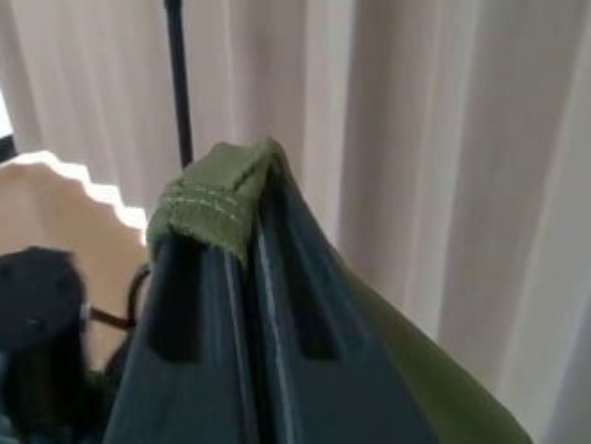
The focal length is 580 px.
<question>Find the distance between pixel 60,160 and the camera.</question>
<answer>189.8cm.</answer>
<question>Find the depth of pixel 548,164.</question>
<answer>78.9cm.</answer>
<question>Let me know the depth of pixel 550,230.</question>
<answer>81.4cm.</answer>
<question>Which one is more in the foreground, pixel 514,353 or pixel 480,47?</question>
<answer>Pixel 480,47.</answer>
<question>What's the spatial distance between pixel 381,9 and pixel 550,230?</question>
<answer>35.7cm.</answer>
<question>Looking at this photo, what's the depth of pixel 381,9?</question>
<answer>78.5cm.</answer>
